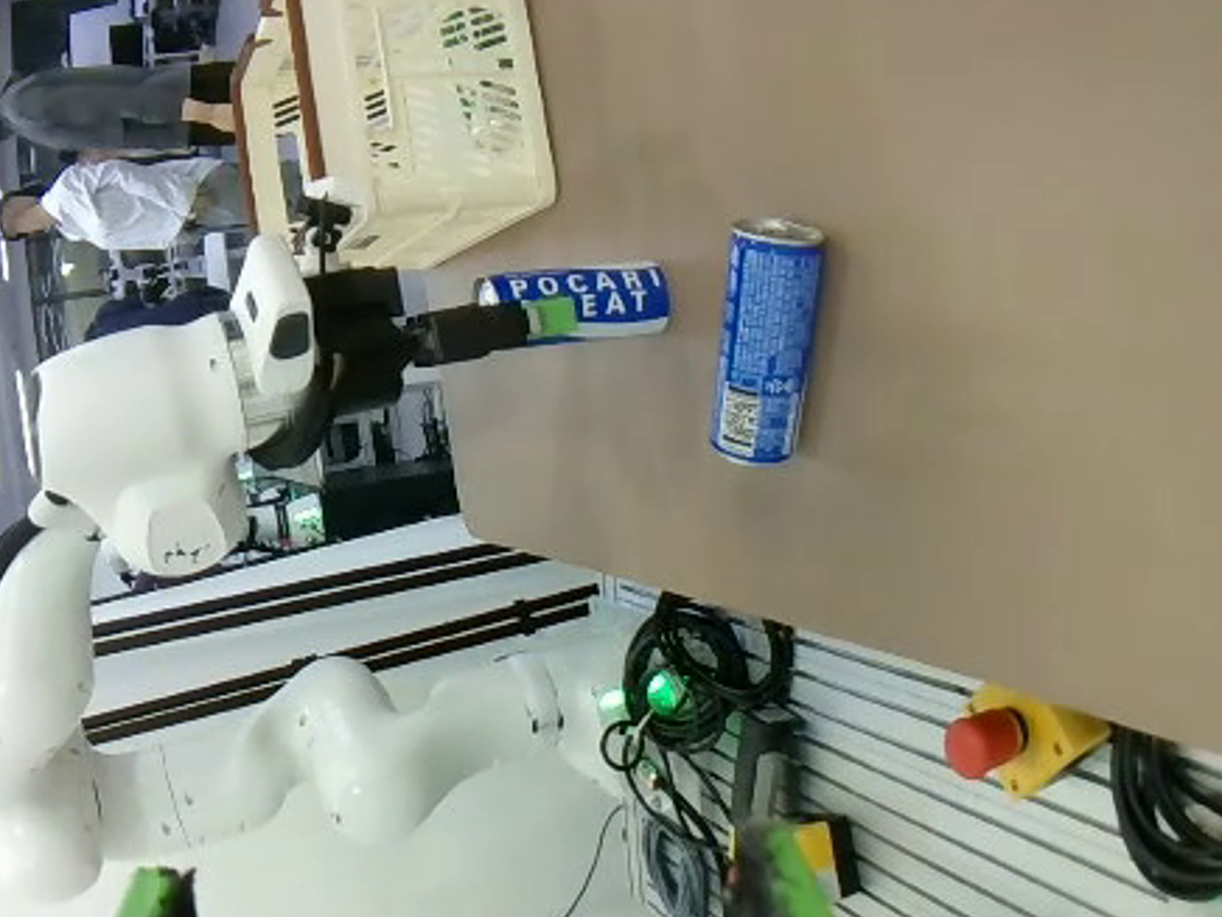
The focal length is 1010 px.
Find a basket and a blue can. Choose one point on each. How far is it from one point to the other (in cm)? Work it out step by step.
Basket: pixel (388, 57), depth ≈ 72.8 cm
Blue can: pixel (774, 253), depth ≈ 50.0 cm
Difference in the image plane ≈ 33.8 cm
Depth difference = 72.8 - 50.0 = 22.8 cm
Total distance = sqrt(difference in the image plane^2 + depth difference^2) = sqrt(33.8^2 + 22.8^2) = 40.8 cm
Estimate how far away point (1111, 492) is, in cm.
37.4
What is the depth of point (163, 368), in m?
0.565
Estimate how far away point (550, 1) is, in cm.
72.9
